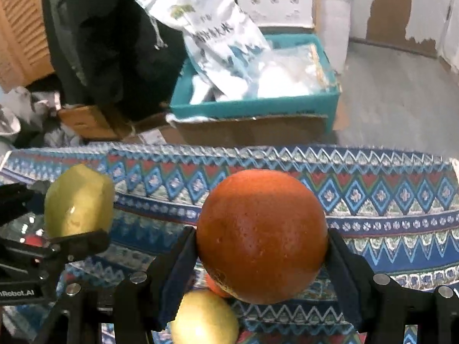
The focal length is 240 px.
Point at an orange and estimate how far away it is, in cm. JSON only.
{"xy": [261, 226], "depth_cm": 8.8}
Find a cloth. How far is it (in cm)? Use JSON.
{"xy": [400, 208], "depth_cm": 27.5}
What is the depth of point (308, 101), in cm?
44.4
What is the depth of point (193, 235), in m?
0.107
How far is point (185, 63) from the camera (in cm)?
52.7
